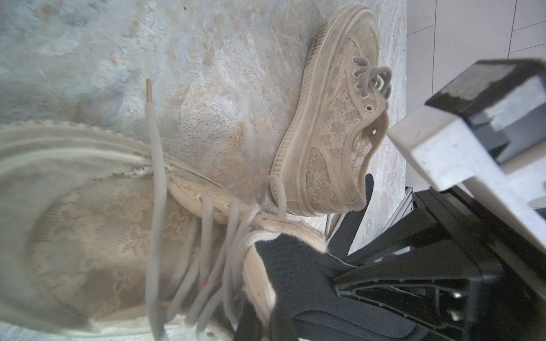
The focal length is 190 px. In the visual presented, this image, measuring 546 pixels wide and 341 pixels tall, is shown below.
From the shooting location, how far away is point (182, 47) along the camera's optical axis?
0.459 ft

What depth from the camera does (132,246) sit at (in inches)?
4.97

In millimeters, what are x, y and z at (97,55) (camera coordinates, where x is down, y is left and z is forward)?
(-68, 97, 111)

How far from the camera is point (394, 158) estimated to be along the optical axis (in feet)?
1.596

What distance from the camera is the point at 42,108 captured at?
9.9 cm

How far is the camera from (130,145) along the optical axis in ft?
0.390

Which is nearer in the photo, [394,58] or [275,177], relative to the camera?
[275,177]

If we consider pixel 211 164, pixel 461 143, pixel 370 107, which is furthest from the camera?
pixel 370 107

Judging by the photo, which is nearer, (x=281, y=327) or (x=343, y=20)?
(x=281, y=327)

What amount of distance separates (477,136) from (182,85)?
0.586 ft

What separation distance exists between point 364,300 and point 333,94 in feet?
0.562

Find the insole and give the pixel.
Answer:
[295,271]

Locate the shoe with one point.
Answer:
(103, 230)

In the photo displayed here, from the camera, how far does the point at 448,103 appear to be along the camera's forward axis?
0.334 ft

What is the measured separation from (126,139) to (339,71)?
19.4 centimetres

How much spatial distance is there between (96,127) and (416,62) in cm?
69.3

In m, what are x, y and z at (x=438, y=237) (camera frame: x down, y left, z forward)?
(0.038, -0.121, 0.132)

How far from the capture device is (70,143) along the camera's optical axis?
102 mm

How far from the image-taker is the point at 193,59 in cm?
14.6
